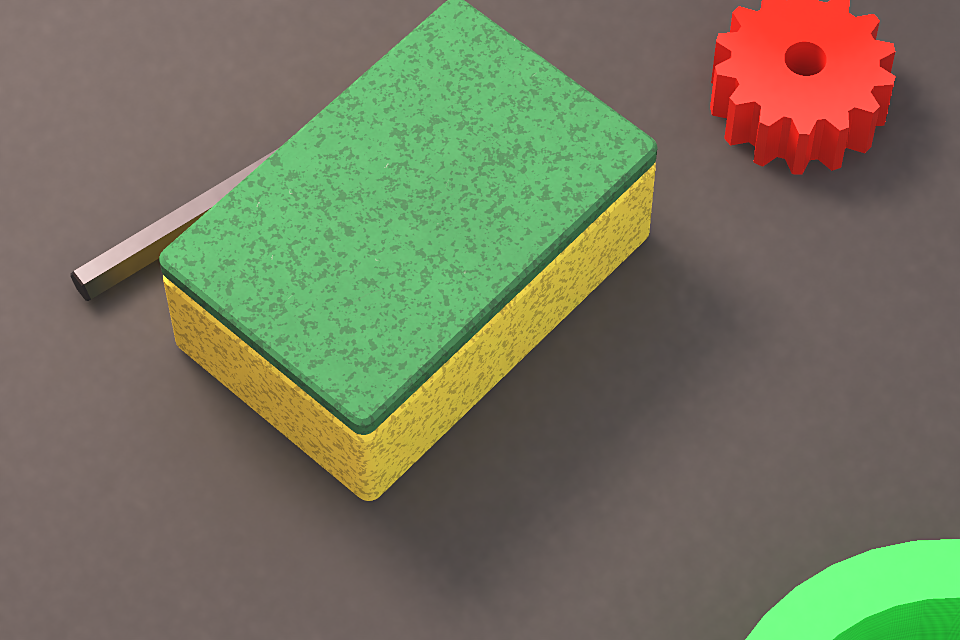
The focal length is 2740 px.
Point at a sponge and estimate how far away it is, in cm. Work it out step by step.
Location: (410, 245)
Opposite edges: (243, 400), (574, 81)
Apparent span = sqrt((574 - 243)^2 + (400 - 81)^2) = 460 px
True span ≈ 9.9 cm
Distance from the camera = focal length * true span / apparent span = 2740 * 9.9 / 460 = 59.0 cm
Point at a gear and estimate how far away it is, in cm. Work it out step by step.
Location: (802, 81)
Opposite edges: (713, 87), (892, 87)
Apparent span = 892 - 713 = 179 px
True span ≈ 4.0 cm
Distance from the camera = focal length * true span / apparent span = 2740 * 4.0 / 179 = 61.2 cm
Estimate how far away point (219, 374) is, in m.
0.59
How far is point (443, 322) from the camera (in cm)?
56.0
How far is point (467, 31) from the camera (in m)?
0.60
